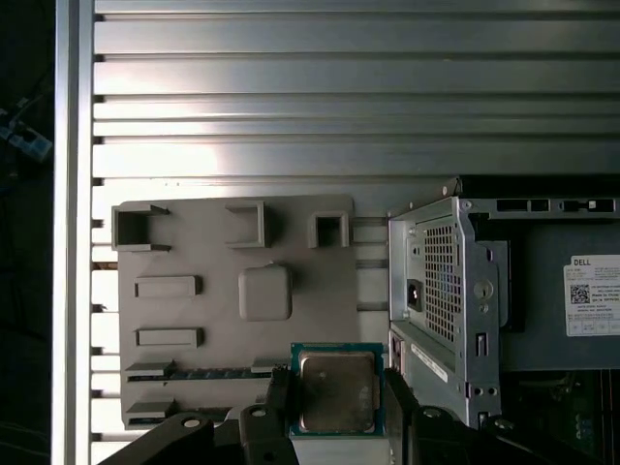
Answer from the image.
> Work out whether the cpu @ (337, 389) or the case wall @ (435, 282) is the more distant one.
the case wall
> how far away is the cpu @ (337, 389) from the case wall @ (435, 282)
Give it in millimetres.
144 mm
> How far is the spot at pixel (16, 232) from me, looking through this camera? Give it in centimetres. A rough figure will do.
118 cm
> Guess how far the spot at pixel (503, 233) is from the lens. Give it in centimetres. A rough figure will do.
19 cm
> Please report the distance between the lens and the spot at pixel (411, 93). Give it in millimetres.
363 mm
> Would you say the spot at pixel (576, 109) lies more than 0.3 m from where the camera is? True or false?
true
